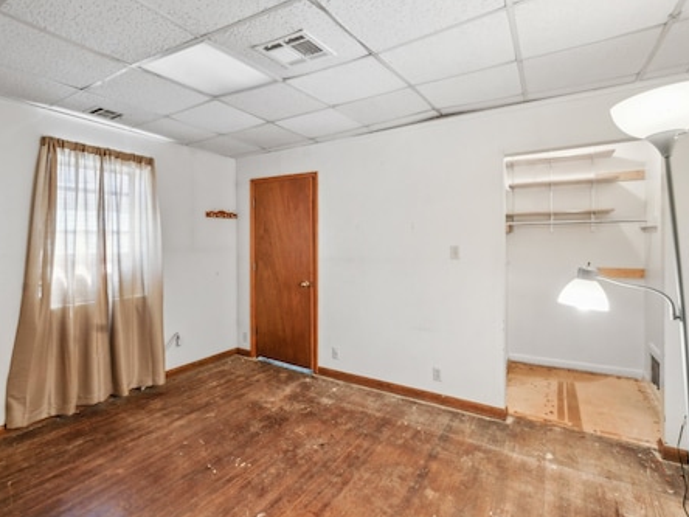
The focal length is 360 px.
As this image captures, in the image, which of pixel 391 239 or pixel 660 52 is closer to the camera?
pixel 660 52

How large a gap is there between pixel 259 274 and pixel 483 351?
2.70 meters

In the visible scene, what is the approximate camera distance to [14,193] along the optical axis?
8.68 feet

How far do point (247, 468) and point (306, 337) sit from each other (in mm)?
1880

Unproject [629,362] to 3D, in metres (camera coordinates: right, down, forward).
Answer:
(3.09, 1.15, 4.16)

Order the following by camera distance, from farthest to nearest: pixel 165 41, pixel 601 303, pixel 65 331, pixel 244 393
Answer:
pixel 244 393
pixel 65 331
pixel 165 41
pixel 601 303

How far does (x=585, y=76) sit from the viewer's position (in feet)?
8.45

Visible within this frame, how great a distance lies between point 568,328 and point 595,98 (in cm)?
267

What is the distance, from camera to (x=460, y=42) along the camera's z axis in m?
2.10

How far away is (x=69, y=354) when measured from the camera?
284 cm

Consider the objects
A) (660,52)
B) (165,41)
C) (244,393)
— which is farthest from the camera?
(244,393)

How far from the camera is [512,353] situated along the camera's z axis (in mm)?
4696

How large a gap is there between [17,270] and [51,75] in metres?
1.53

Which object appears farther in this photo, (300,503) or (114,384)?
(114,384)

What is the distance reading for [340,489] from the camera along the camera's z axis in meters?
2.15

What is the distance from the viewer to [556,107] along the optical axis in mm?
2949

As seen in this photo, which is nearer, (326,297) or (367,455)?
(367,455)

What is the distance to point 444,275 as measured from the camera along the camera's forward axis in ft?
11.0

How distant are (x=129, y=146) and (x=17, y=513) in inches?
119

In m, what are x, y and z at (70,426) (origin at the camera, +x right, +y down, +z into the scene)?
(-2.25, 1.37, 2.72)

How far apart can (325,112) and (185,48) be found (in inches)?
51.6

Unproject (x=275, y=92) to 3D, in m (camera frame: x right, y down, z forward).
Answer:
(-0.53, -1.23, 2.66)

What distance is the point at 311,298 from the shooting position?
409 centimetres
